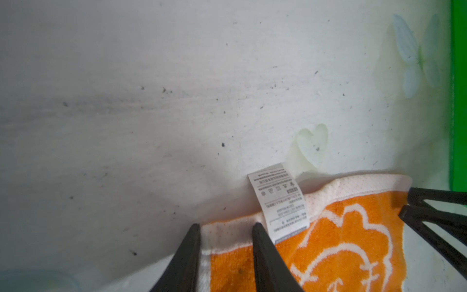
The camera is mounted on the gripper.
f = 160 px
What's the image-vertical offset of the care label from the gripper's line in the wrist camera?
9 millimetres up

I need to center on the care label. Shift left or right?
right

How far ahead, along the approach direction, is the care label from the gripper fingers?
15 millimetres

